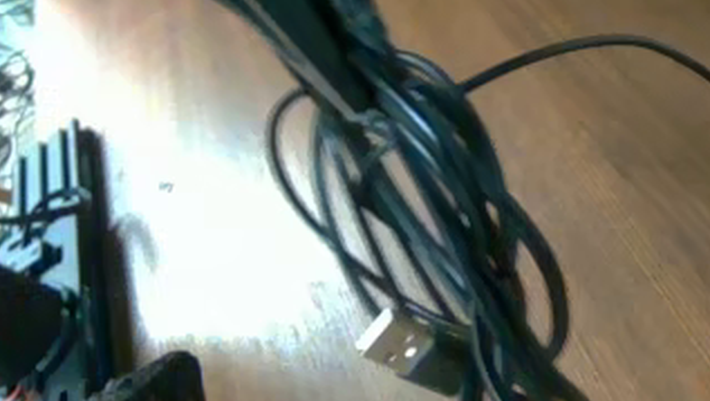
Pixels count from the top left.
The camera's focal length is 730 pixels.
(1) Depth reading at the spot at [491, 234] in mm?
Solution: 136
(2) the depth at the spot at [173, 381] in mm?
Solution: 92
(3) camera to the spot at [657, 384] longer than camera to the spot at [144, 355]? (yes/no)
Solution: No.
(4) Need depth of the spot at [108, 54] from the camera. (in mm)
Solution: 685
(5) How far away does the spot at [229, 343] sit from the point where this was shot in mm?
Solution: 449
(6) distance from camera to the spot at [574, 375] in mm?
Solution: 331
(7) What is the direct line distance between the spot at [574, 375] and the spot at [144, 355] in mm?
Solution: 270
